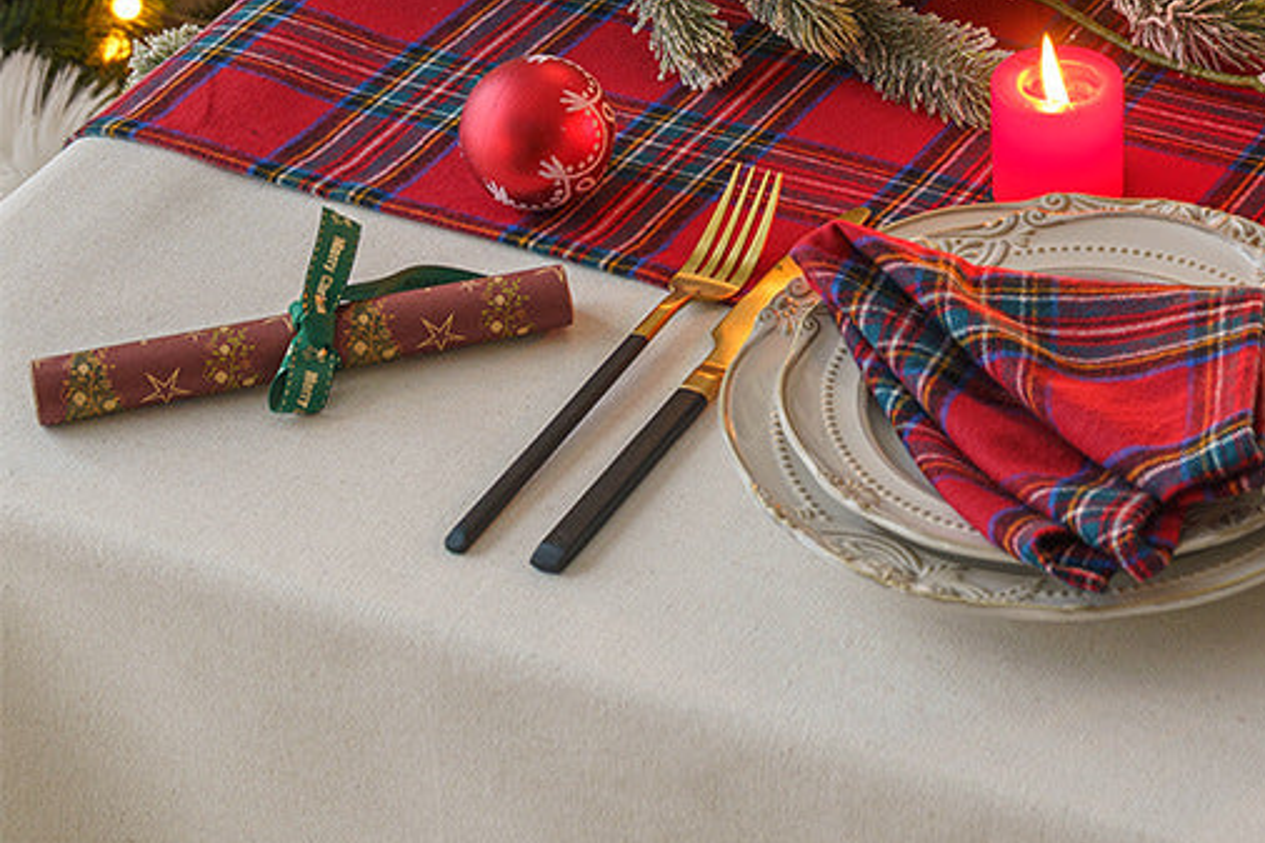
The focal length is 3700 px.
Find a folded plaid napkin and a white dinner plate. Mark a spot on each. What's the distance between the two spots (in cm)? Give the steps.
Folded plaid napkin: pixel (1053, 396), depth ~ 136.7 cm
White dinner plate: pixel (1016, 579), depth ~ 132.4 cm
Gap in the image plane ~ 6.2 cm
Depth gap = 136.7 - 132.4 = 4.3 cm
Total distance = sqrt(gap in the image plane**2 + depth gap**2) = sqrt(6.2**2 + 4.3**2) = 7.5 cm
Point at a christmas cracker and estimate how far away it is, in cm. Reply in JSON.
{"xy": [271, 341], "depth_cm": 146.0}
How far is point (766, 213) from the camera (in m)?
1.546
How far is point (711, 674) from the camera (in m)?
1.319
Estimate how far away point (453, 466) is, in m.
1.416
